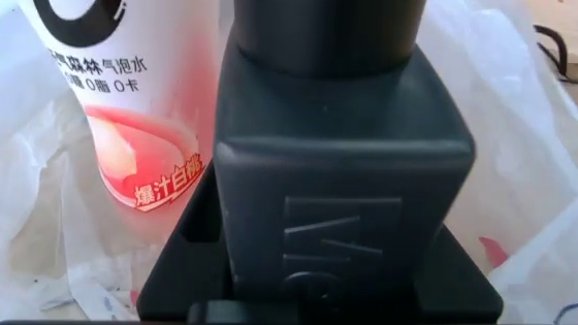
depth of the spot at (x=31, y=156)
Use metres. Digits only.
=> 0.18
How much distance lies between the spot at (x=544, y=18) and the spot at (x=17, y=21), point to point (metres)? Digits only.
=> 0.42
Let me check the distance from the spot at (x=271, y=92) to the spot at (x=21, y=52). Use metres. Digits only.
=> 0.15
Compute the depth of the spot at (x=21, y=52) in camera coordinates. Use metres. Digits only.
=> 0.14
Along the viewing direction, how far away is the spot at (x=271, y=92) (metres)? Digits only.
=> 0.05
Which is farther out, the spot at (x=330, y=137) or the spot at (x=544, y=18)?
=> spot at (x=544, y=18)
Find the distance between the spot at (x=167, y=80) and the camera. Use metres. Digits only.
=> 0.10
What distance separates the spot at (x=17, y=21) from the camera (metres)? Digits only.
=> 0.14
